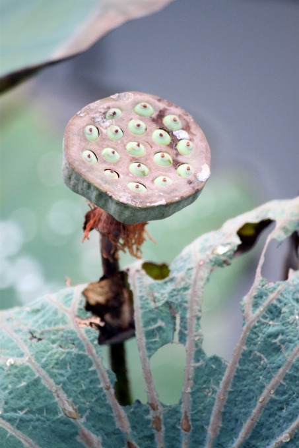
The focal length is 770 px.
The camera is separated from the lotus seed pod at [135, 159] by 51 cm.
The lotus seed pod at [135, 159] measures 10 cm across.
